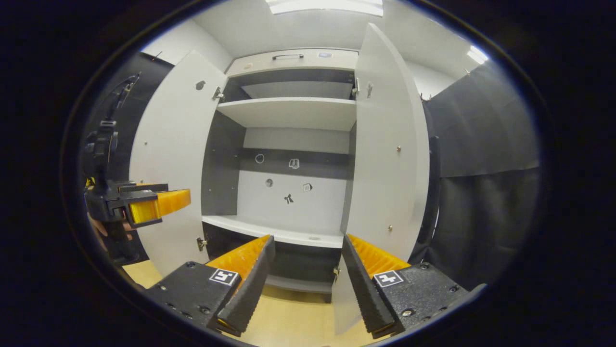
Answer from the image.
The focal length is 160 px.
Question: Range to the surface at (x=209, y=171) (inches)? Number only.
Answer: 17.9

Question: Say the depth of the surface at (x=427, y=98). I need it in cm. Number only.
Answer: 82.9

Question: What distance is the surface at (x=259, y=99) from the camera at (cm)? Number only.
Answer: 37.7

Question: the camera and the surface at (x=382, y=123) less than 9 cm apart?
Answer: No.

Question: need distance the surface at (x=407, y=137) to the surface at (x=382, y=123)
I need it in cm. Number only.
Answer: 7.8

